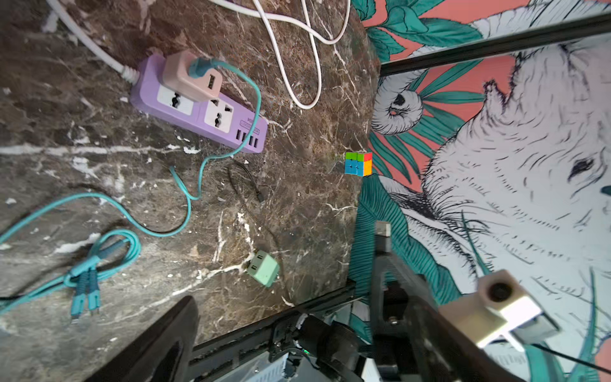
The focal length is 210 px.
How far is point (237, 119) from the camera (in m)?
0.280
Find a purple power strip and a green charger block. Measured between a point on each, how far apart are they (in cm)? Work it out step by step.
Purple power strip: pixel (228, 117), depth ~ 27.0 cm
Green charger block: pixel (264, 267), depth ~ 35.3 cm
Difference across the image ~ 20.9 cm
Depth difference = 35.3 - 27.0 = 8.3 cm
Total distance = sqrt(difference across the image**2 + depth difference**2) = sqrt(20.9**2 + 8.3**2) = 22.5 cm
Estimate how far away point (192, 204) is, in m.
0.275
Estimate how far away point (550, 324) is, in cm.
15.5
